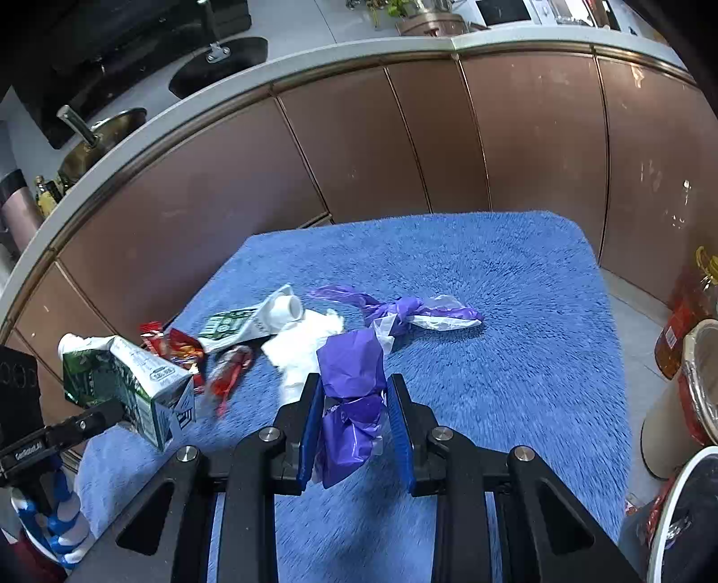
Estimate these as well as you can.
Along the camera's viewing axis, the red wrapper located at (180,350) is 265mm out.
The camera sees the flat carton located at (251,320) at a depth of 251mm.
The scene depth at the towel located at (516,359) is 163mm.
The red wrapper located at (180,350) and the flat carton located at (251,320) are 106mm apart.
In this photo, of the purple bag located at (355,372) and the spot at pixel (205,209), the more distant one is the spot at pixel (205,209).
